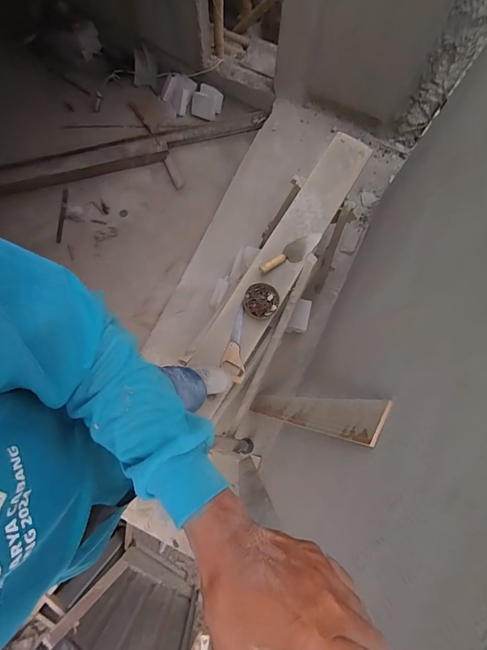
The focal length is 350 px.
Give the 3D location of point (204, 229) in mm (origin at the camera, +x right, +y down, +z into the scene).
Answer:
(-288, -701, 2546)

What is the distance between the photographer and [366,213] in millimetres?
2405

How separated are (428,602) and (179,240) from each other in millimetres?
2444

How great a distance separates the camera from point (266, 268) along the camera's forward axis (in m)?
1.345

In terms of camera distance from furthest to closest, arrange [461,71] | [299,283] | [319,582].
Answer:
[461,71] → [299,283] → [319,582]

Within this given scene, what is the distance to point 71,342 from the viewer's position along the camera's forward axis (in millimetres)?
264

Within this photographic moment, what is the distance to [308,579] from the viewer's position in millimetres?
244

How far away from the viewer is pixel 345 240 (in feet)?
7.853

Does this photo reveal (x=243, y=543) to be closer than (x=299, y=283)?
Yes

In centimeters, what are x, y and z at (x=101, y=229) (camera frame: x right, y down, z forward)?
(-107.5, -72.2, 262.5)

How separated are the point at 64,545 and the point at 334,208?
4.906ft

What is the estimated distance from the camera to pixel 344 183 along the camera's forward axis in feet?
4.976

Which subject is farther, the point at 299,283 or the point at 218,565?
the point at 299,283

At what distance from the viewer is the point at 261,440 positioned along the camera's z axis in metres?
2.083

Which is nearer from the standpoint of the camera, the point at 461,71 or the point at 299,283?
the point at 299,283

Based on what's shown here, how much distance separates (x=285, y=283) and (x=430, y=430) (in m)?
0.901

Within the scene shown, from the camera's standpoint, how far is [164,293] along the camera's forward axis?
2.589 m

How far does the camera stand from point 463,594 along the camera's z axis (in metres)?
0.375

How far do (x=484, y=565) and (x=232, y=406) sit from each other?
4.428 feet

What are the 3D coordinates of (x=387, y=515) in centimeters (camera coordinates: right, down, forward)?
(24.9, 32.9, 59.9)

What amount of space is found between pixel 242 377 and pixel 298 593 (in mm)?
1063

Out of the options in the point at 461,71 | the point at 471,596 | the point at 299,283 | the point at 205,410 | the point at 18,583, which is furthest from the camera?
the point at 461,71

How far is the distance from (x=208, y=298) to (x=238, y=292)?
814 mm
